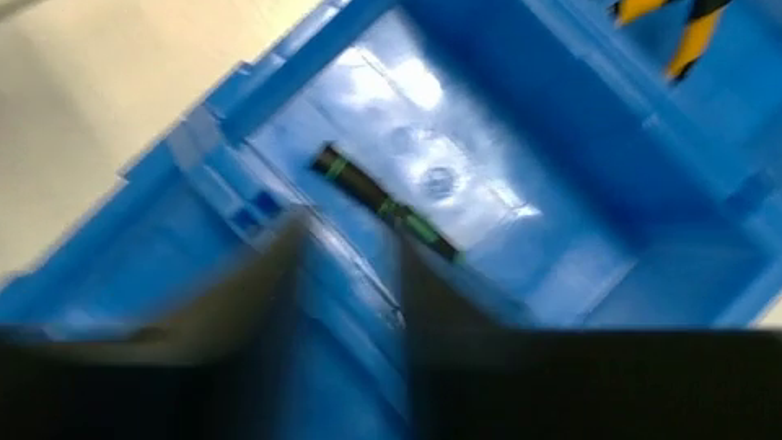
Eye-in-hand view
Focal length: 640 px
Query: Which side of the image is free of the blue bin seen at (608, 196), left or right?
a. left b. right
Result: a. left
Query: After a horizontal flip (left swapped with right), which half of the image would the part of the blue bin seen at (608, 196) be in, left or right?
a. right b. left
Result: b. left
